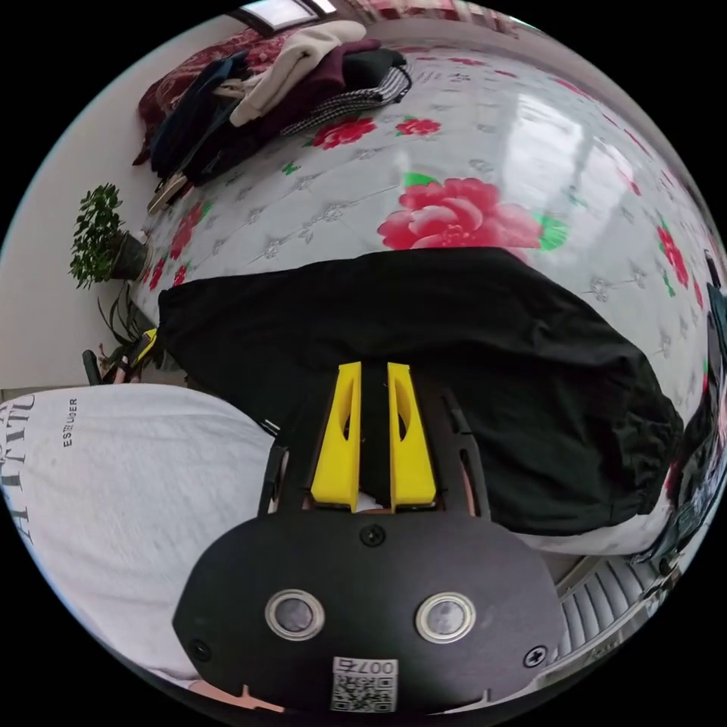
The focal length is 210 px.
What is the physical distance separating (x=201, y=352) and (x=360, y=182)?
36.1 cm

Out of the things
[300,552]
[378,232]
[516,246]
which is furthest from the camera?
[378,232]

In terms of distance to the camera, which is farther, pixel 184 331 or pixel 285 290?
pixel 184 331

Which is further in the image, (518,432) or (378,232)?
(378,232)

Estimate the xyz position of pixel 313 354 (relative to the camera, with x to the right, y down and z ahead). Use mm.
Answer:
(-57, -18, 232)

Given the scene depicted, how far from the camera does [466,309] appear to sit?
7.00 inches

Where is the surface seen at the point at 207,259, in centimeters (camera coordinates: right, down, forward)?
(-31.3, -22.2, 31.9)

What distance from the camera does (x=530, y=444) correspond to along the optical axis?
0.160 meters

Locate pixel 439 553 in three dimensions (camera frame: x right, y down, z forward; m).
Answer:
(0.018, 0.045, 0.038)

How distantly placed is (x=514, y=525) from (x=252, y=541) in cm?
26.0

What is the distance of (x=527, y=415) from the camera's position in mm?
163

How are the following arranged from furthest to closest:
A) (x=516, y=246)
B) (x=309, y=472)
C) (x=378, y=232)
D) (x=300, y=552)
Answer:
(x=378, y=232)
(x=516, y=246)
(x=309, y=472)
(x=300, y=552)

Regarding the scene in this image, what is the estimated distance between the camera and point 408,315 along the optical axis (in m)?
0.198

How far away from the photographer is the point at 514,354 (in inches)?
6.45

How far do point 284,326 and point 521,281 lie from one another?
0.863 feet

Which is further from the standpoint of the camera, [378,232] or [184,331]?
[184,331]

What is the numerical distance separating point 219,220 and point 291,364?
38.8 cm

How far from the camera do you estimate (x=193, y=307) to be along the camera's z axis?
309mm

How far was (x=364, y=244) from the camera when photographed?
0.217 metres

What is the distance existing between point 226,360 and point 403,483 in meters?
0.304

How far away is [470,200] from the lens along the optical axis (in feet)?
0.582

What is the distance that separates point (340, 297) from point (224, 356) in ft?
0.649

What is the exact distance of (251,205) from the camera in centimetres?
28.5
